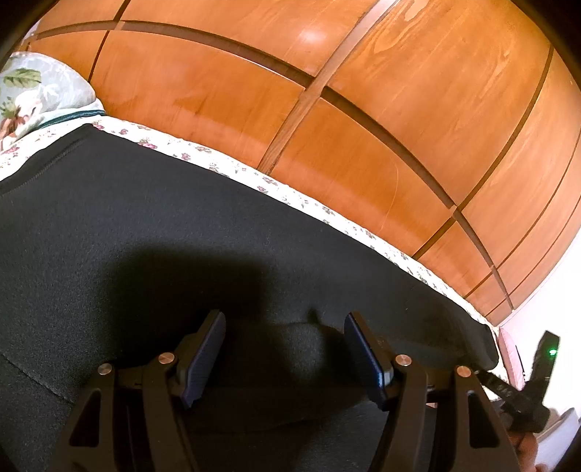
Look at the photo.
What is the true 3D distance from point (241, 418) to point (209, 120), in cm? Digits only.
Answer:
34.9
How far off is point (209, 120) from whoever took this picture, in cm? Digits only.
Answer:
29.0
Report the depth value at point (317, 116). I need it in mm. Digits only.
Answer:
300
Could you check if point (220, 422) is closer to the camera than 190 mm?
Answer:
Yep.
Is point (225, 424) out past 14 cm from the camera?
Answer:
Nope.
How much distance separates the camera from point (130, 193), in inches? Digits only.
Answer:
5.5
